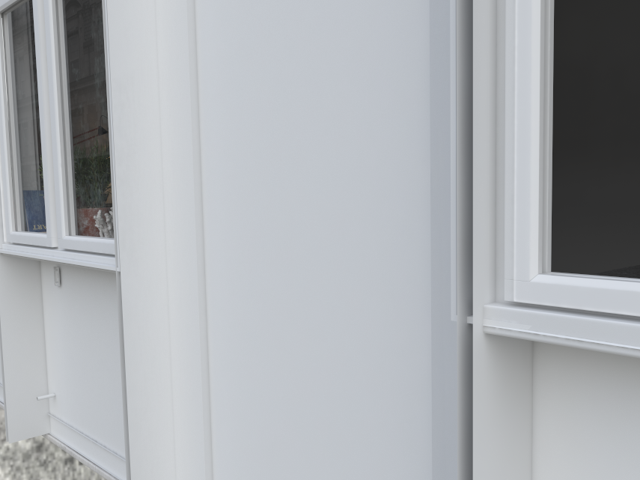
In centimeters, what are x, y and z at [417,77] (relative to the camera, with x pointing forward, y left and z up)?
(126, -18, 31)

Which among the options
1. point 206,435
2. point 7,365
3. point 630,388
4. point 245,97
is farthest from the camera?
point 7,365

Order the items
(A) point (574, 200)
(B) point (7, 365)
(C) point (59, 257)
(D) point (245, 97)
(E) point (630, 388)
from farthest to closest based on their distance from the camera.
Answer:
(A) point (574, 200) > (B) point (7, 365) > (C) point (59, 257) > (D) point (245, 97) > (E) point (630, 388)

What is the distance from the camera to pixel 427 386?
129cm

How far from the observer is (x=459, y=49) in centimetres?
100

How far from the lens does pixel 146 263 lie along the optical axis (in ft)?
6.20

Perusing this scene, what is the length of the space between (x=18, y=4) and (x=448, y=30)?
1.87 meters

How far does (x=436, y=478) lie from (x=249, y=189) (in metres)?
0.81

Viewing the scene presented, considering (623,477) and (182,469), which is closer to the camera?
(623,477)

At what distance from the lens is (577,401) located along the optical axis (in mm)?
1075

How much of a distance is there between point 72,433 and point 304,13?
6.43 feet

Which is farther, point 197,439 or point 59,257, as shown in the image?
point 59,257

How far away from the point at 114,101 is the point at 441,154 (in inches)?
39.8

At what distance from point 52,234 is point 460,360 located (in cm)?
171

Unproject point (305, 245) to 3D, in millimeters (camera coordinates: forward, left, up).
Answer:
(1527, 35, -14)

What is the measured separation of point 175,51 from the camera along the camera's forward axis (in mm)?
1821

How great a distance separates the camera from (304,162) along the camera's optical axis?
1.51 meters

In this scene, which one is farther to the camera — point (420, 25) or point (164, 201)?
point (164, 201)

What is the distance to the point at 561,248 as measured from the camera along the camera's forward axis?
6090mm

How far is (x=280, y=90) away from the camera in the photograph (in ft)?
5.10

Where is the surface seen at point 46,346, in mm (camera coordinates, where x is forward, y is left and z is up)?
(2750, 1149, -447)

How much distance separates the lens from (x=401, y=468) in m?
1.36

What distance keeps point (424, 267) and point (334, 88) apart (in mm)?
437
